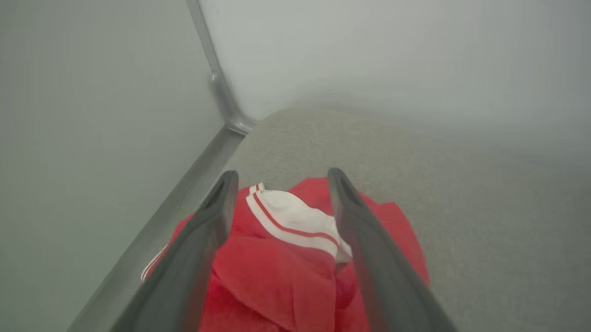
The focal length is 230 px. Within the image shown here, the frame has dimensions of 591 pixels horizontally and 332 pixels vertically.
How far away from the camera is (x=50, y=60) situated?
27.8 cm

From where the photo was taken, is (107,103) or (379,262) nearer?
(379,262)

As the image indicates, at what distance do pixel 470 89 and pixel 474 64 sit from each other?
1.71 inches

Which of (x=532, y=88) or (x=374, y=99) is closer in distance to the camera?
(x=532, y=88)

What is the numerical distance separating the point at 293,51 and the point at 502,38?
35.1 cm

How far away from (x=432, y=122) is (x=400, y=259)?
468mm

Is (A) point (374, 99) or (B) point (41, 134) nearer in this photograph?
(B) point (41, 134)

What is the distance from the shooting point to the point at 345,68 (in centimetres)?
45.2

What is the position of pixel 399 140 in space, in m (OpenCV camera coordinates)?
(0.158, -0.028, 0.333)

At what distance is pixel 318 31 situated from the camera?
422 mm

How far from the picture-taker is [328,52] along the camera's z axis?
1.457 ft

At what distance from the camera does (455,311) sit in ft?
0.633

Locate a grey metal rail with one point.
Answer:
(184, 185)

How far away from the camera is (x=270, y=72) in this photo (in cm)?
55.7

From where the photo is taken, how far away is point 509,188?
0.275 m

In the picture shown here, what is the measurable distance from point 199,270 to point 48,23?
400 mm

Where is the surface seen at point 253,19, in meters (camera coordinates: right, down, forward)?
(-0.083, -0.296, 0.468)

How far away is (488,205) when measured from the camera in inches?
10.21
